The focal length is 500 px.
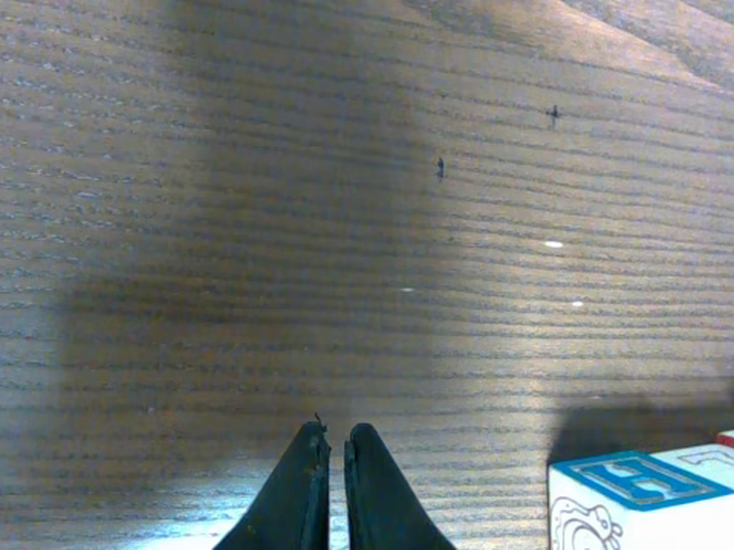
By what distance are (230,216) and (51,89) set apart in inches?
1.71

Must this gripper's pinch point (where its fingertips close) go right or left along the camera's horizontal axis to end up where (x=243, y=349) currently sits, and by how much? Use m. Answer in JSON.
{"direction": "left", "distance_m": 0.020}

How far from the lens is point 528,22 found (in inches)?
5.33

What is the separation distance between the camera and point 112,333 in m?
0.099

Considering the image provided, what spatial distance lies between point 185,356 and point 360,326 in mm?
40

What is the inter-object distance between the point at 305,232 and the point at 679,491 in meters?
0.102

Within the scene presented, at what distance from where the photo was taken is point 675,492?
114mm

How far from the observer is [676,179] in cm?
15.2

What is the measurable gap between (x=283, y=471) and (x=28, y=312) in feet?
0.206

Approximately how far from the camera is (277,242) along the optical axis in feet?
0.364

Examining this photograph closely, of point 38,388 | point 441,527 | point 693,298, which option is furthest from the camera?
point 693,298

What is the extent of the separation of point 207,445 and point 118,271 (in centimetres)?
4.2

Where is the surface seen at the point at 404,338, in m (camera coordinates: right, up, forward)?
(0.009, -0.015, 0.121)

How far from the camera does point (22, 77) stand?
0.309 ft

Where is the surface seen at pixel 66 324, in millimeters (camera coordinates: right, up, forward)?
(-61, -10, 96)

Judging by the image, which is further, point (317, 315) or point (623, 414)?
point (623, 414)

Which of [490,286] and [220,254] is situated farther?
[490,286]

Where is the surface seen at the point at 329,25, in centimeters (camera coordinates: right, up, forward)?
(-0.9, 5.9, 11.6)

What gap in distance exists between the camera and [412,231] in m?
0.122

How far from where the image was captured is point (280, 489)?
0.067 meters

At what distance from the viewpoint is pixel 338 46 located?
117 mm

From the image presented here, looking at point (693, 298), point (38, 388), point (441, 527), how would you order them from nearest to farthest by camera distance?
1. point (38, 388)
2. point (441, 527)
3. point (693, 298)

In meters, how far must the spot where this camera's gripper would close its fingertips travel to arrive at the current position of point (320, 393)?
0.020

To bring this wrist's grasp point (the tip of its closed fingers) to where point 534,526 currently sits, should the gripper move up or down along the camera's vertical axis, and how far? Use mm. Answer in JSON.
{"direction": "down", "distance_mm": 32}

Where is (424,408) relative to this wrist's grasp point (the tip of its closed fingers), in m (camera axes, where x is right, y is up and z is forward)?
(0.021, 0.001, 0.028)

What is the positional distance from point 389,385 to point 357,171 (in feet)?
0.169

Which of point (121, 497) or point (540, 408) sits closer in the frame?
point (121, 497)
